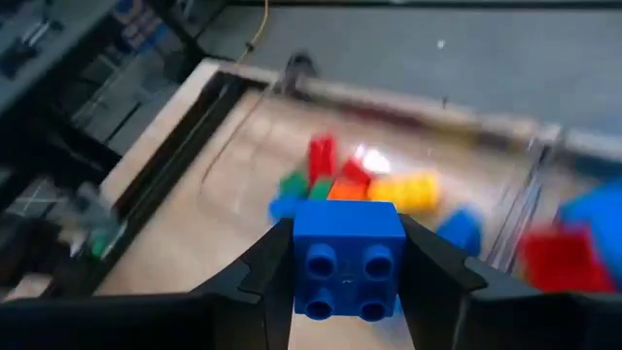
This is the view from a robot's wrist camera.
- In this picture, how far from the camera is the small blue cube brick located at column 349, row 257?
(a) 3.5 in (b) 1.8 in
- a
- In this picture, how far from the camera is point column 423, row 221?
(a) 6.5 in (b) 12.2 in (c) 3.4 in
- b
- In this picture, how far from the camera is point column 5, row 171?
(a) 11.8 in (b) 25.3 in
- b
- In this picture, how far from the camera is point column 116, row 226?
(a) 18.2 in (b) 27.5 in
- a
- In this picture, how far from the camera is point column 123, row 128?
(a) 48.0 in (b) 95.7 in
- b
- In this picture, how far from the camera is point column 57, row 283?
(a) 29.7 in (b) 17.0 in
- b
